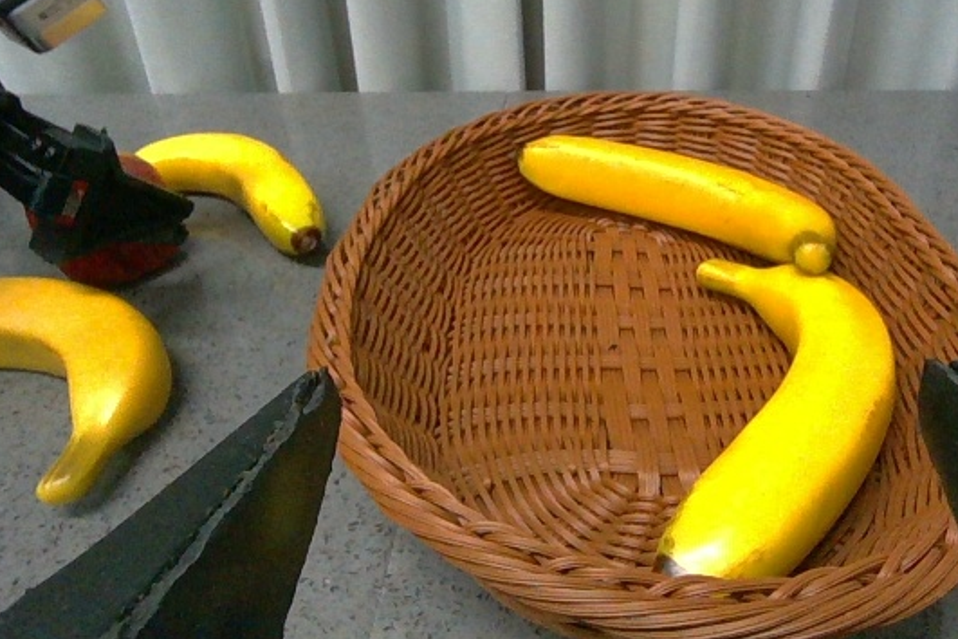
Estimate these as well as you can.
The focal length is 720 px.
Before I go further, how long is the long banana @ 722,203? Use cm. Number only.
17.5

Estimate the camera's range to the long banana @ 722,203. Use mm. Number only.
374

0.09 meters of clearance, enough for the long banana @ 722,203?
Yes

